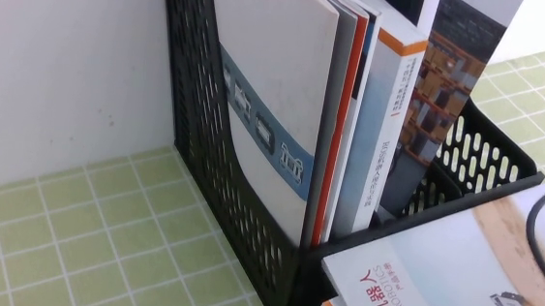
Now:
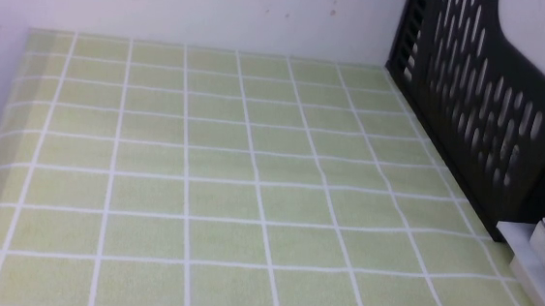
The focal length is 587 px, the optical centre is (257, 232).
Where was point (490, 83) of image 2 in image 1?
[245, 207]
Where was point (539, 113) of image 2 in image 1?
[279, 249]
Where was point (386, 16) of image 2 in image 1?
[160, 110]
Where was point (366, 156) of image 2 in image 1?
[171, 273]
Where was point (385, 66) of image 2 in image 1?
[174, 145]
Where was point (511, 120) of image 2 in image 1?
[265, 244]
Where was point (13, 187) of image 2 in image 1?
out of view
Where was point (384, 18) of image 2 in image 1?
[159, 112]
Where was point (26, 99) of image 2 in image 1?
out of view
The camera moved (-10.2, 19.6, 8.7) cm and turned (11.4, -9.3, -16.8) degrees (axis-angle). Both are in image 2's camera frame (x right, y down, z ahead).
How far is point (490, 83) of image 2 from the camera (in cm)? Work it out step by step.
Same point in image 1: (245, 207)
Lens distortion: small
Without the rotation = (245, 207) rotated by (-11.4, 9.3, 16.8) degrees = (331, 335)
Parallax in y = 335 − 83 = 252 px
Pixels from centre = 335 − 232 = 103 px
Depth = (focal length × move down − pixels from centre × move ahead) ÷ parallax = (587 × 19.6 − 103 × 8.7) ÷ 252 = (11505.2 − 896.1) ÷ 252 = 10609.1 ÷ 252 = 42.1 cm
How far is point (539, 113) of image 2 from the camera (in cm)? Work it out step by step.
Same point in image 1: (279, 249)
Lens distortion: small
Without the rotation = (279, 249) rotated by (-11.4, 9.3, 16.8) degrees = (353, 389)
Parallax in y = 389 − 113 = 276 px
Pixels from centre = 389 − 232 = 157 px
Depth = (focal length × move down − pixels from centre × move ahead) ÷ parallax = (587 × 19.6 − 157 × 8.7) ÷ 276 = (11505.2 − 1365.9) ÷ 276 = 10139.3 ÷ 276 = 36.7 cm
